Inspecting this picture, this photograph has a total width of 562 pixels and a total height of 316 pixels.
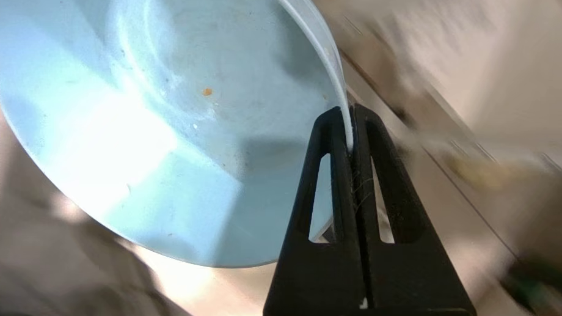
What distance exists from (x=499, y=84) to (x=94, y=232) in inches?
23.52

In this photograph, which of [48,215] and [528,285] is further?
[528,285]

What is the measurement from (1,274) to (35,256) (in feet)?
0.16

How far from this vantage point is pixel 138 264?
0.64m

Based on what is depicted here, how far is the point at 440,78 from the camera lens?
1.302ft

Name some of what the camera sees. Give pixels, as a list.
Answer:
- emptied dish (155, 91)

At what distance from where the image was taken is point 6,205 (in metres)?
0.59

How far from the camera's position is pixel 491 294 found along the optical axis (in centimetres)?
81.2

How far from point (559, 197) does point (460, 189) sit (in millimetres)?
283

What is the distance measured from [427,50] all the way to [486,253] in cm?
62.4

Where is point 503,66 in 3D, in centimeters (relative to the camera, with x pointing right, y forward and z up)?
(24.7, 41.0, 10.1)

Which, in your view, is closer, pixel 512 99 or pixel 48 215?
pixel 512 99

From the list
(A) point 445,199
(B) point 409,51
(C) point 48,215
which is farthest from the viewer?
(A) point 445,199

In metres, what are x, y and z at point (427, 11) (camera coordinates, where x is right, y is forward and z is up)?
(0.151, 0.385, 0.152)

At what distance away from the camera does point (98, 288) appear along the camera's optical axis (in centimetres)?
63.5

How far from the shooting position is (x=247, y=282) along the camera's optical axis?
67.6cm

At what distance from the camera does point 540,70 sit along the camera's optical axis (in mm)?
418

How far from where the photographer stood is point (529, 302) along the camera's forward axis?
0.79m
